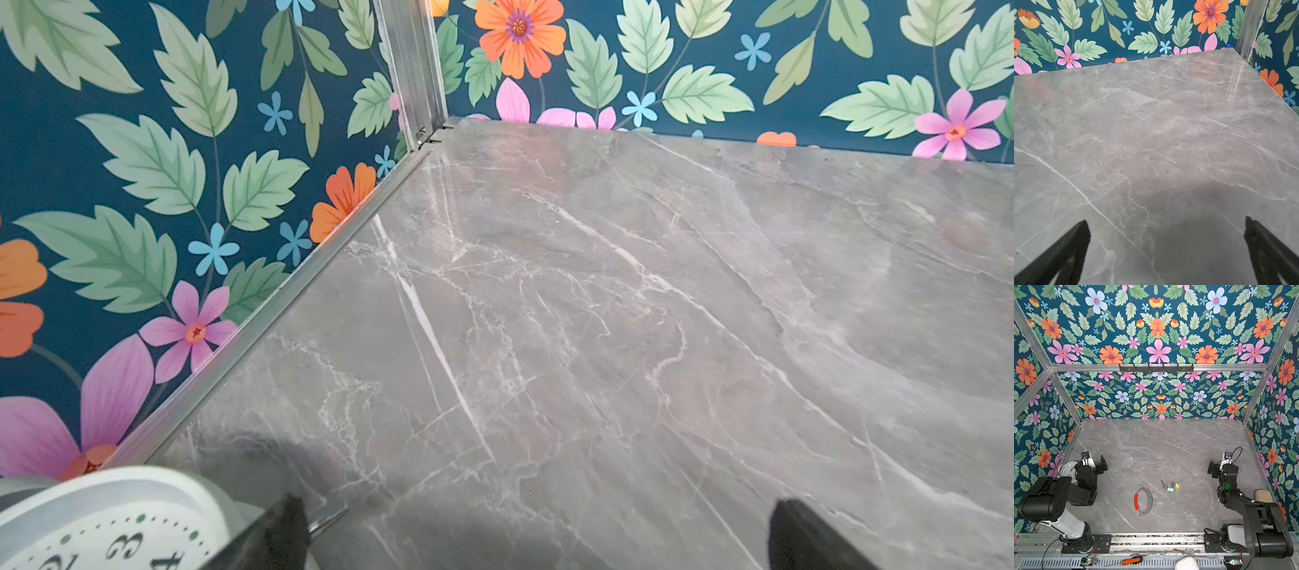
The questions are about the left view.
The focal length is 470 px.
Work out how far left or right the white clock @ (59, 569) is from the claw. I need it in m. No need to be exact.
Close to 0.13 metres to the left.
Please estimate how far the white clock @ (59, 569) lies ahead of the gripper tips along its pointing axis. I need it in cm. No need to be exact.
Roughly 2 centimetres ahead of the tips.
